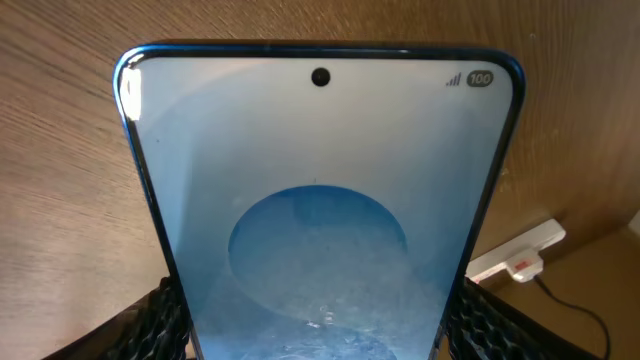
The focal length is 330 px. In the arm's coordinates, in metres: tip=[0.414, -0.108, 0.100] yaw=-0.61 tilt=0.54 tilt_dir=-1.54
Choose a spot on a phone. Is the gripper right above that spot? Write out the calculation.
Phone: at (318, 150)
Where the gripper would land: (317, 295)
Offset right in the image ~ 0.005 m
Offset up in the image ~ 0.047 m
Image right, in the arm's axes = (cos(yaw), sin(yaw)) = (cos(-0.61), sin(-0.61)) = (0.820, -0.573)
Image up, in the arm's axes = (-sin(yaw), cos(yaw)) = (0.573, 0.820)
Move = offset right * image right + offset up * image up = 0.005 * (0.820, -0.573) + 0.047 * (0.573, 0.820) = (0.031, 0.036) m
Target = tip + move = (0.414, -0.108) + (0.031, 0.036) = (0.445, -0.072) m
Length of the move = sqrt(0.031**2 + 0.036**2) = 0.048 m
Lined up (within 0.02 m)? 0.048 >= 0.02, so no
